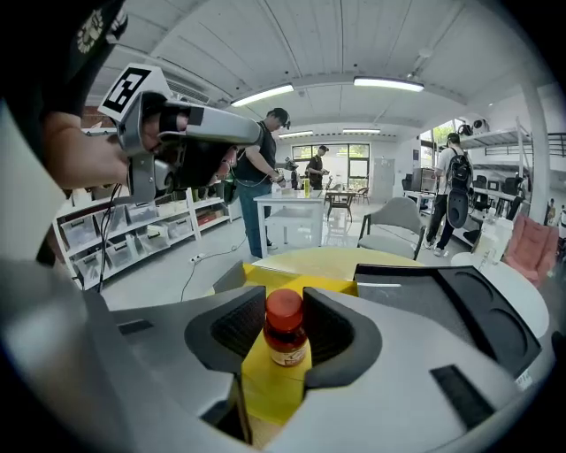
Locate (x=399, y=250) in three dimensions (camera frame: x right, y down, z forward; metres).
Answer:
(0.869, 0.211, 0.816)

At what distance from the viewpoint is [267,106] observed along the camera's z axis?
2.798 m

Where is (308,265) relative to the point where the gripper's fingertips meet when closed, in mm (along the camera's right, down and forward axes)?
(71, 59, 230)

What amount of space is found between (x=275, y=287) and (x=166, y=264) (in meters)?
2.086

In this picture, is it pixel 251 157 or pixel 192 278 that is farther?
pixel 192 278

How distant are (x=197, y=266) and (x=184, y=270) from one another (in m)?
0.178

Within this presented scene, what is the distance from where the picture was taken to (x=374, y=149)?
4270 millimetres

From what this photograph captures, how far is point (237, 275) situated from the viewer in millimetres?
249

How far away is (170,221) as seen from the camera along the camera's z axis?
71.28 inches

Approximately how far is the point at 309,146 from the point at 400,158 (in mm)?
3718

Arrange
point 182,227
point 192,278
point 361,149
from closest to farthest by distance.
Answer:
point 192,278
point 182,227
point 361,149

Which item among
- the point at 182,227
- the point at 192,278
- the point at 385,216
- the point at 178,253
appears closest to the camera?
the point at 385,216

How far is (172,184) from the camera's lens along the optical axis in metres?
0.136

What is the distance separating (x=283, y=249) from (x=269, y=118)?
1.632 metres

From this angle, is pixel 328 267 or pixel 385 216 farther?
pixel 385 216

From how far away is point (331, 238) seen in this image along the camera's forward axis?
7.130 feet

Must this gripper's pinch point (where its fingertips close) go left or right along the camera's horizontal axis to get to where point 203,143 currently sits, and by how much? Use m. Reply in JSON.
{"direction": "left", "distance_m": 0.085}

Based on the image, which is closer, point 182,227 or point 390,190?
point 182,227

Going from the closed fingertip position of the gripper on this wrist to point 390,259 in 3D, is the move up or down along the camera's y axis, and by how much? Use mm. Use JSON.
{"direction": "down", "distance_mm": 50}

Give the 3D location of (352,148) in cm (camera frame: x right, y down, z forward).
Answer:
(270.0, -293.2, 454.3)

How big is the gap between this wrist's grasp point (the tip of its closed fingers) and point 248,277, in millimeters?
182

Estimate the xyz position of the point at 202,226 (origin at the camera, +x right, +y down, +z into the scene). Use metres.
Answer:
(-1.648, 0.066, 2.470)

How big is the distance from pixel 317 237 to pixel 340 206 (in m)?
1.940

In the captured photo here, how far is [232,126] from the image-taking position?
0.114m

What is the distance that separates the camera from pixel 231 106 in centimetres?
235.9

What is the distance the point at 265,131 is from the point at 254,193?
642 mm

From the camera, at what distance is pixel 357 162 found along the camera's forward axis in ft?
15.343
